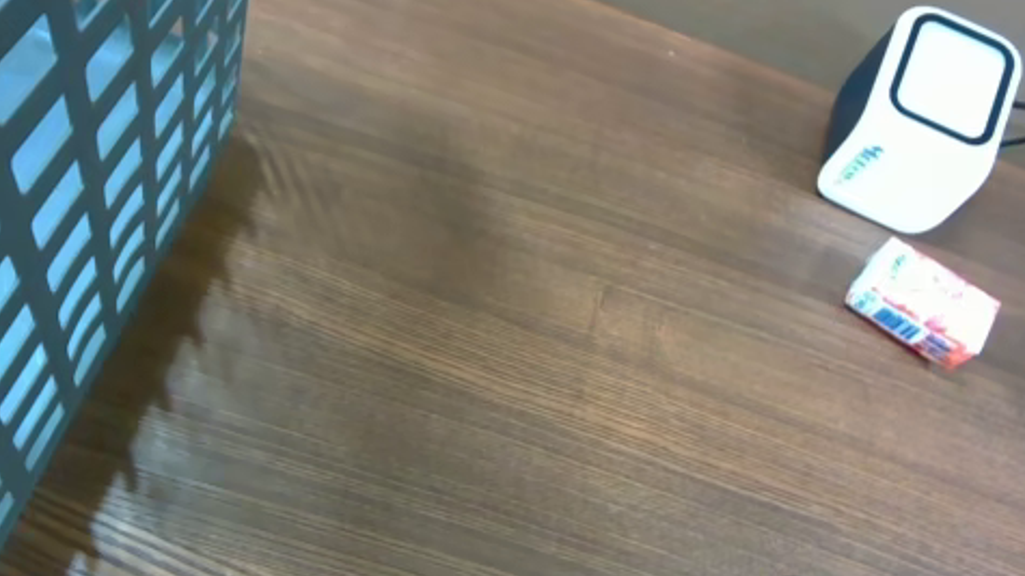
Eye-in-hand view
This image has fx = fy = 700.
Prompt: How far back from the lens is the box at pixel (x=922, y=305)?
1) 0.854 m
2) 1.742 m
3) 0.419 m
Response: 3)

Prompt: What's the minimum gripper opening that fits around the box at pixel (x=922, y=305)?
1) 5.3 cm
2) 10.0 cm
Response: 1)

